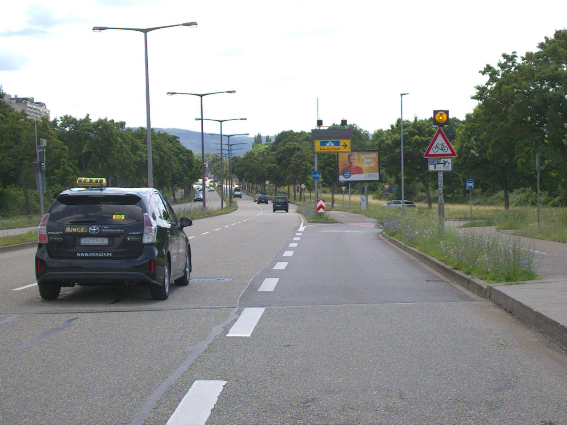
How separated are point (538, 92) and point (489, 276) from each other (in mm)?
57192

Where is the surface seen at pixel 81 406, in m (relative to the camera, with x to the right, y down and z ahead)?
(-1.40, 1.34, 8.43)

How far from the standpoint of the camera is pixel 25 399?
8.65 metres

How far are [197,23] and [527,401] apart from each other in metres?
57.5

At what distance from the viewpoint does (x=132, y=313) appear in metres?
14.7

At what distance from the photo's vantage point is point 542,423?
8.04 meters

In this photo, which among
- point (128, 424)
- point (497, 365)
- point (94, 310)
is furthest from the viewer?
point (94, 310)

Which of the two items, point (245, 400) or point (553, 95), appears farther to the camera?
point (553, 95)

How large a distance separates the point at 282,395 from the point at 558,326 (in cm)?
473

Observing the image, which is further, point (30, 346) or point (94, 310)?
point (94, 310)

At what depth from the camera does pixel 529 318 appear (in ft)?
48.0

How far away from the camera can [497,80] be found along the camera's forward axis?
7695 cm

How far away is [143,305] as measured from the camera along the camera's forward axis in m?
16.0

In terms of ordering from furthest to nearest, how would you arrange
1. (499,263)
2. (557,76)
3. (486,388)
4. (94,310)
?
(557,76), (499,263), (94,310), (486,388)

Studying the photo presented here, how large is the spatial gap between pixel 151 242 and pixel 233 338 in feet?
11.4

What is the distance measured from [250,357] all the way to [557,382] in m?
2.76

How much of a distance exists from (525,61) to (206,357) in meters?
70.9

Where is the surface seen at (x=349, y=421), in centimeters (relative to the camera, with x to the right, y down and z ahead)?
(44, 138, 808)

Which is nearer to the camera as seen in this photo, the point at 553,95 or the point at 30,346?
the point at 30,346

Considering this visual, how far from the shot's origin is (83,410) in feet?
27.1

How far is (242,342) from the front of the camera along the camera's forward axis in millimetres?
12023

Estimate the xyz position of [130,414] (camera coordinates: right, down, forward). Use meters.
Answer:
(-1.04, 1.37, 8.28)

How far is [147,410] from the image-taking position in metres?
8.37
